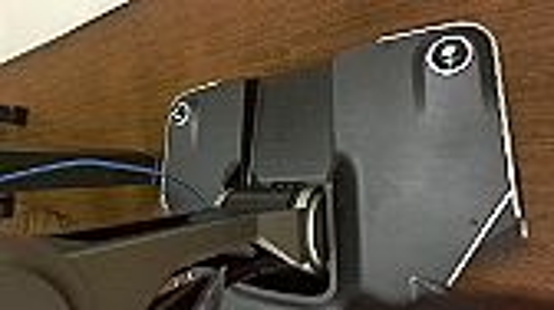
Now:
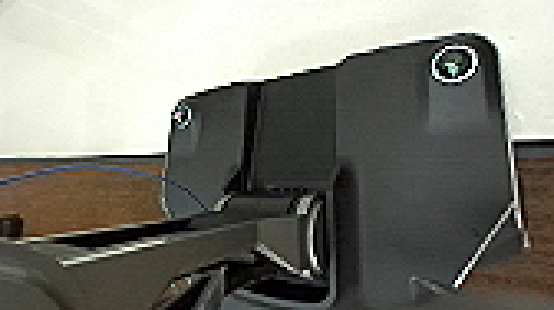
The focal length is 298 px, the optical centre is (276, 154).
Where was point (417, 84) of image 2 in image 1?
[413, 76]
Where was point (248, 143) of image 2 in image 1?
[247, 139]
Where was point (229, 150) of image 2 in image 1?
[227, 146]
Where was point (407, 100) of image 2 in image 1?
[404, 93]
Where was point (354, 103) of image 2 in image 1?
[351, 97]
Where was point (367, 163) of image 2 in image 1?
[365, 156]
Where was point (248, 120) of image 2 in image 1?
[247, 116]
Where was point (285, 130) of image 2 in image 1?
[283, 125]
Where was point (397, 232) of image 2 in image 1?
[395, 224]
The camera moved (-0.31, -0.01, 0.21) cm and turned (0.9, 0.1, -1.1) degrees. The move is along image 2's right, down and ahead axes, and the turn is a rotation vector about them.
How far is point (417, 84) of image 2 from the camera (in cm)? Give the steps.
In image 1: (413, 76)
Lens distortion: small
Without the rotation = (413, 76) rotated by (-0.9, -0.1, 1.1) degrees = (413, 84)
Shift in x = 413 - 417 = -4 px, too small to triangulate
Depth ≈ 44.2 cm
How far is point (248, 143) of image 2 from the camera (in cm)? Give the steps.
In image 1: (247, 139)
Lens distortion: small
Without the rotation = (247, 139) rotated by (-0.9, -0.1, 1.1) degrees = (247, 143)
Shift in x = 247 - 248 = -1 px, too small to triangulate
Depth ≈ 60.4 cm
